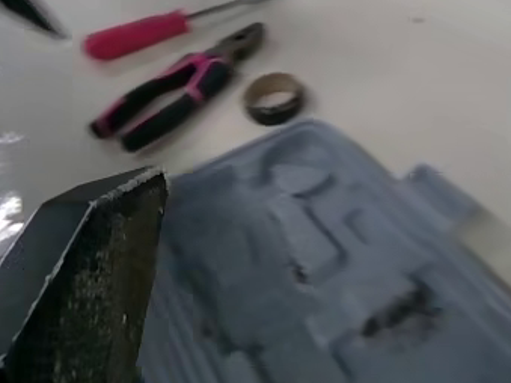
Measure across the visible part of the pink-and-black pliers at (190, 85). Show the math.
True size: about 13.4 cm
Endpoints: (111, 137), (263, 39)
Size in the image = sqrt((263 - 111)^2 + (137 - 39)^2) = 181 px
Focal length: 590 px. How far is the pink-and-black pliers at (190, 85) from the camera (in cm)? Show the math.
Depth = focal length * true size / size in the image = 590 * 13.4 / 181 = 43.7 cm
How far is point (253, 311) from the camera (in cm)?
26.8
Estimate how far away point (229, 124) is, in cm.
38.6
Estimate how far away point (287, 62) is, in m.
0.428
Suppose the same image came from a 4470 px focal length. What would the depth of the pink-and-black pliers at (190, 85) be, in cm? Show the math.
Depth = focal length * true size / size in the image = 4470 * 13.4 / 181 = 330.9 cm
